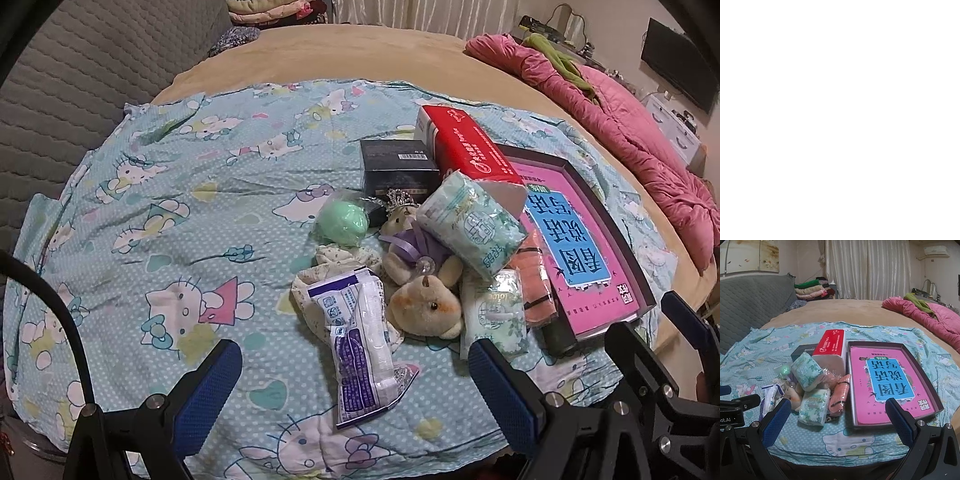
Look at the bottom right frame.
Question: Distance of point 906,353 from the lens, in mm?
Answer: 369 mm

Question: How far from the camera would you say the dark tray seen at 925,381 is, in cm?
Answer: 25.6 cm

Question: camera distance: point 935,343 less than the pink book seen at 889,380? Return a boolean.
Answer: False

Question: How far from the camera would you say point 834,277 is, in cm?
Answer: 219.7 cm

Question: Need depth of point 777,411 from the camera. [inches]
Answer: 3.1 in

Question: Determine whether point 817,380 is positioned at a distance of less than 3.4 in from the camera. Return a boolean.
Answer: False

